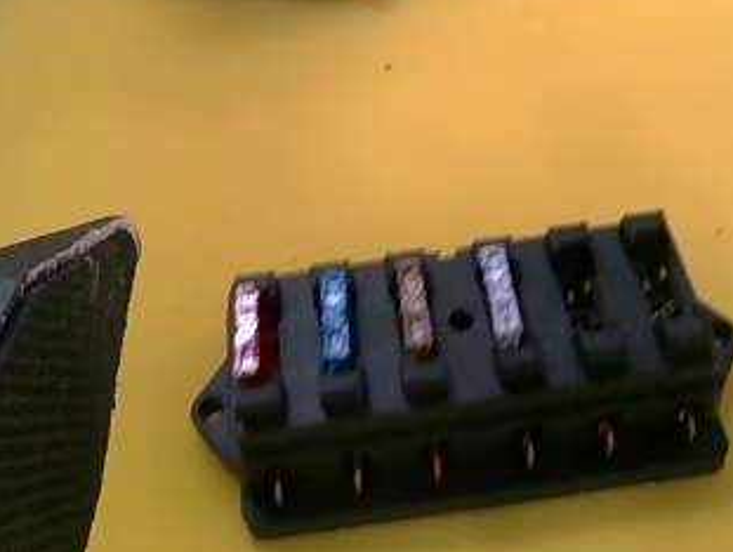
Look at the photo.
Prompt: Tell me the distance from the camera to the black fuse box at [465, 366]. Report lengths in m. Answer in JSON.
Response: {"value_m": 0.171}

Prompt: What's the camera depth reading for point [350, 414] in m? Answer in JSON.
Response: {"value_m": 0.168}

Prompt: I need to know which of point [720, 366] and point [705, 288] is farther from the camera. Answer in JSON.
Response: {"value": "point [705, 288]"}

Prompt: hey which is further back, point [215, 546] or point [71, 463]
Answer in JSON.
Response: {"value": "point [215, 546]"}

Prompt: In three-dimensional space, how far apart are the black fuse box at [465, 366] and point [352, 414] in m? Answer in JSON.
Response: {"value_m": 0.022}

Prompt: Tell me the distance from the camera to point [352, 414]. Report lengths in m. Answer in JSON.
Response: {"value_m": 0.168}

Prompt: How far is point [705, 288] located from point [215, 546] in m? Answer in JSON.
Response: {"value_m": 0.116}

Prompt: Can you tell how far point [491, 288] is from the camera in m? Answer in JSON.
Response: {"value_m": 0.173}

